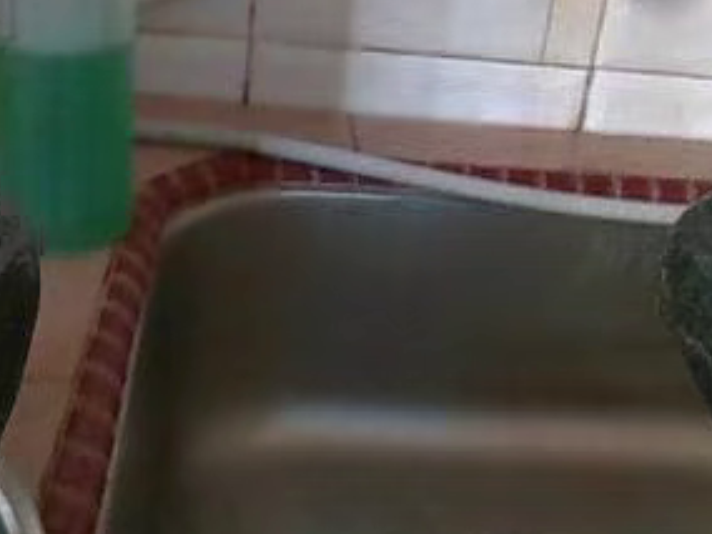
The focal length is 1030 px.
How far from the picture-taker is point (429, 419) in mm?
548

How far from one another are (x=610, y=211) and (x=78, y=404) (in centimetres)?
29.3

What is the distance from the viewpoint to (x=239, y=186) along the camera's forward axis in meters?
0.475

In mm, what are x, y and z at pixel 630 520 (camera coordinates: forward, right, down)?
(534, 139, 128)

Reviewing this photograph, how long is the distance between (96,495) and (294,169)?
0.792 ft

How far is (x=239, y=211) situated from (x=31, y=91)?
14.1 centimetres

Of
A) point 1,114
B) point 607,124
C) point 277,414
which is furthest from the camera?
point 607,124

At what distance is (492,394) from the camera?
0.550 m

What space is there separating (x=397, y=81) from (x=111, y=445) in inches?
12.34

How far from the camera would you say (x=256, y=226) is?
478mm

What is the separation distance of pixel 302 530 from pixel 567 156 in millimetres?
238

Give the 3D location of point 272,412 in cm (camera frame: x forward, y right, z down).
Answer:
(52.2, -4.4, 7.4)

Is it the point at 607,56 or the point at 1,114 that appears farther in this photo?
the point at 607,56

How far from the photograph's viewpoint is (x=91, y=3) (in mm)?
341

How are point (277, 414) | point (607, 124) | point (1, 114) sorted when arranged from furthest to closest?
point (607, 124)
point (277, 414)
point (1, 114)

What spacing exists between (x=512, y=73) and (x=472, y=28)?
3.5 cm

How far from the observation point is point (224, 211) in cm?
46.5

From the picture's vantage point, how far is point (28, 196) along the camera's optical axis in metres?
0.369

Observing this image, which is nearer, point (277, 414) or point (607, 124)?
point (277, 414)

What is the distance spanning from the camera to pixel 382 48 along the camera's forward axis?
0.548m

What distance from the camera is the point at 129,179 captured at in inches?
15.67

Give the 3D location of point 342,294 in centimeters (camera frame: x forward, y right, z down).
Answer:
(51.1, -0.8, 1.3)
